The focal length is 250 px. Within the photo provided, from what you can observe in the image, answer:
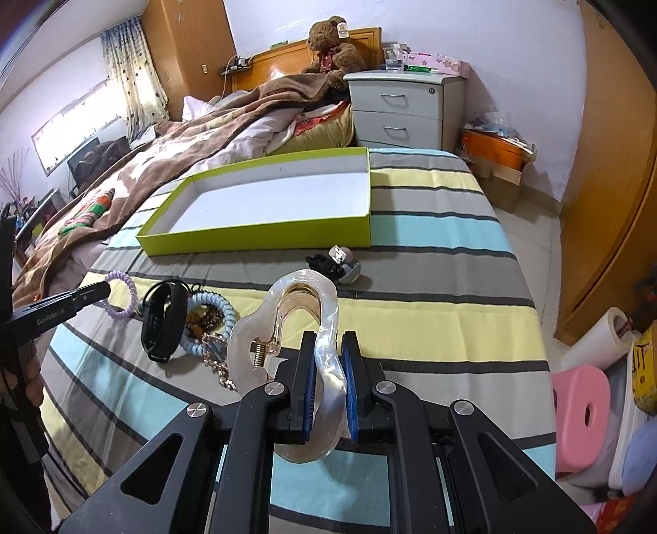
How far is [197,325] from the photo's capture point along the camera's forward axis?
17.6cm

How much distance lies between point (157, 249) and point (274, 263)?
0.16 m

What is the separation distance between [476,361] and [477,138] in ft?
3.57

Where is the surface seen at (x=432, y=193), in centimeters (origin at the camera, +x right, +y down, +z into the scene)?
(11.8, -9.2, 25.4)

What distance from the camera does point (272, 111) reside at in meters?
0.79

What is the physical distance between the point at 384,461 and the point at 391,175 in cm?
29.5

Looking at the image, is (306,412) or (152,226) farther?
(152,226)

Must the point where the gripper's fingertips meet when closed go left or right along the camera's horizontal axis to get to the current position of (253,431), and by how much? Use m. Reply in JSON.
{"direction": "left", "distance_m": 0.020}

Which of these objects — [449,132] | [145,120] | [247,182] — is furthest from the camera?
[145,120]

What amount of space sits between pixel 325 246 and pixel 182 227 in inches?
8.07

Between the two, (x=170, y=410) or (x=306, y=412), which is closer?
(x=306, y=412)

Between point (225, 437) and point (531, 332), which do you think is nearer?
point (225, 437)

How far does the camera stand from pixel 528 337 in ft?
0.43

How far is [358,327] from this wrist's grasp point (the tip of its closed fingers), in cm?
4.2

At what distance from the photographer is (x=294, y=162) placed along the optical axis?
1.017 ft

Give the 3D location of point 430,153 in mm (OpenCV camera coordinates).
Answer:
(157, -185, 325)

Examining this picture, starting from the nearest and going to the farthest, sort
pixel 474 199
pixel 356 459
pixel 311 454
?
pixel 311 454
pixel 356 459
pixel 474 199

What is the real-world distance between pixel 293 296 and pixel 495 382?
13.4 cm

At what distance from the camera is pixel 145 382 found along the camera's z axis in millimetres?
155

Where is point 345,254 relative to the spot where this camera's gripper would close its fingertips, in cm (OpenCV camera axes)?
(1.3, -5.3, 6.2)

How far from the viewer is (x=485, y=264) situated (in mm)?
180

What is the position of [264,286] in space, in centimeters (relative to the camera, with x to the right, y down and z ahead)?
(-5.1, 0.9, 20.3)

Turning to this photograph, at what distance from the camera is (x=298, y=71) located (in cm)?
127.8

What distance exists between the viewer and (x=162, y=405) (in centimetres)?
14.2

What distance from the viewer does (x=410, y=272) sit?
18.9 centimetres

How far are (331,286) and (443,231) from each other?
144mm

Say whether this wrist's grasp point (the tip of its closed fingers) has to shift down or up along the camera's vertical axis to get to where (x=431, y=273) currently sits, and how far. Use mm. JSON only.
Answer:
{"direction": "up", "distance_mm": 38}
